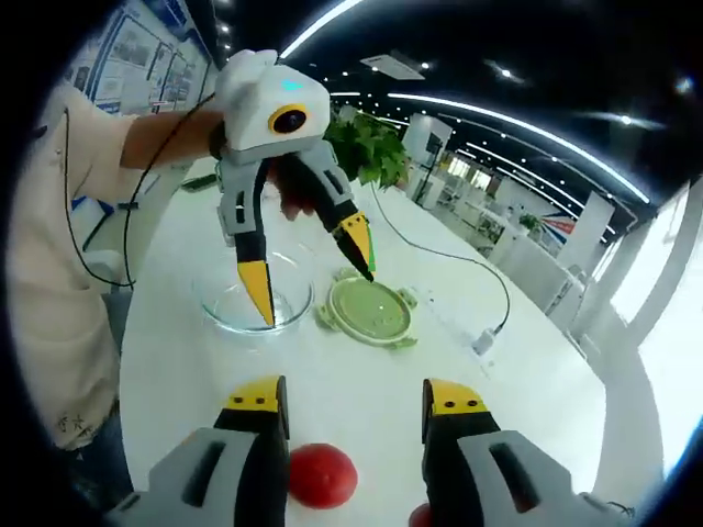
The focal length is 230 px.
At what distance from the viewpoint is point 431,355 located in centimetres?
37.8

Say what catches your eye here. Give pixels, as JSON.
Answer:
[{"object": "pale wall posters", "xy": [141, 49]}, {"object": "red-and-blue sign", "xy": [558, 228]}, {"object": "glass container", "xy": [247, 304]}]

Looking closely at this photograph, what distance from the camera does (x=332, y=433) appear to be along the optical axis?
21.6cm

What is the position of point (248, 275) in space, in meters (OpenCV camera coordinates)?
(-0.082, 0.003, 0.150)

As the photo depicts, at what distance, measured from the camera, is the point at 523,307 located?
714 mm

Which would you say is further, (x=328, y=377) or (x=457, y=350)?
(x=457, y=350)

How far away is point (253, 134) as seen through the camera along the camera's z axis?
0.373 ft

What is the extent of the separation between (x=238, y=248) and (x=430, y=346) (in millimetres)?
358

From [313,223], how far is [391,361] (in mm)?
439

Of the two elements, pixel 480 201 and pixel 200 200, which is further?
pixel 480 201

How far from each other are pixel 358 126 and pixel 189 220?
530 mm

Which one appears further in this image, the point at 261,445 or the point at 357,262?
the point at 357,262

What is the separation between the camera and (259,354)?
268 millimetres

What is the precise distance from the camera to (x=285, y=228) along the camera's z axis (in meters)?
0.55

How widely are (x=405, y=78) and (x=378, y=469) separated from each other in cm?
483.7

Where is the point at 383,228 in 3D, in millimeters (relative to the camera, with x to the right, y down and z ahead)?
(66, -146, 791)

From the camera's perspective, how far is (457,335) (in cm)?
44.9

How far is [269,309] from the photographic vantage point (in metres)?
0.15
